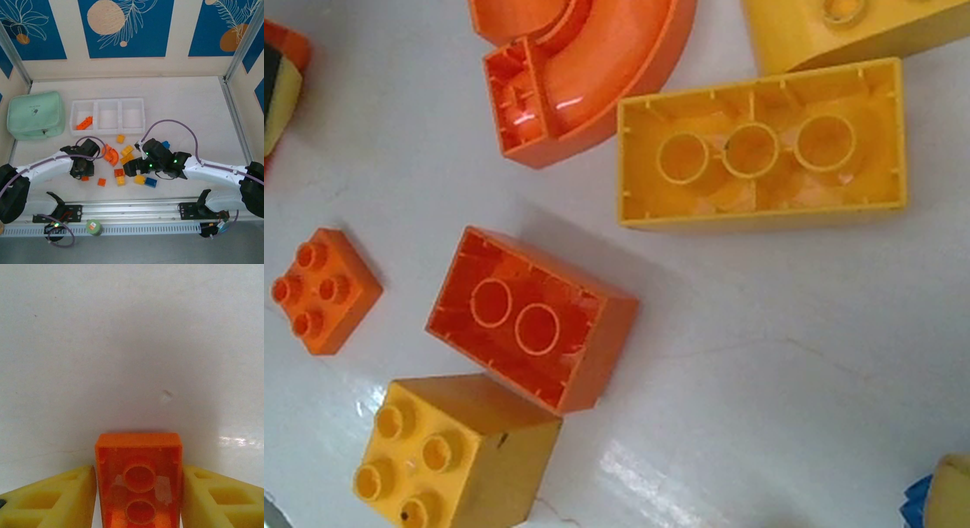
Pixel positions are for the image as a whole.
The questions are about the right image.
Determine the physical width of the small orange square brick @ column 326, row 288. Roughly is fine.
3 centimeters
